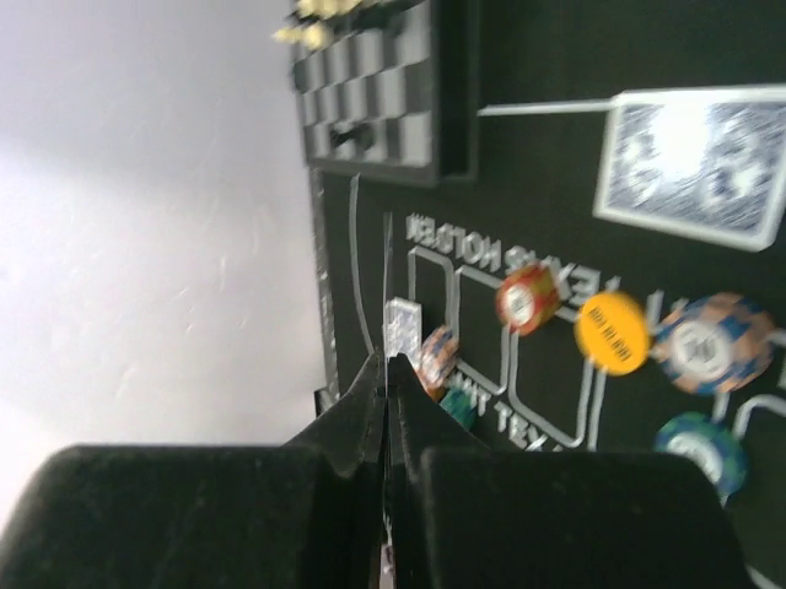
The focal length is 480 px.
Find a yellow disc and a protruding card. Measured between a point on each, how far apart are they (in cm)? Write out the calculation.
Yellow disc: at (612, 334), depth ≈ 27.6 cm
Protruding card: at (694, 165), depth ≈ 21.7 cm
Gap in the image plane ≈ 8.2 cm
Depth gap = 27.6 - 21.7 = 5.9 cm
Straight-line distance = √(gap in the image plane² + depth gap²) = √(8.2² + 5.9²) = 10.1 cm
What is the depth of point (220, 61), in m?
0.672
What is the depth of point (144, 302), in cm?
73.8
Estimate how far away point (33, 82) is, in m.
0.588
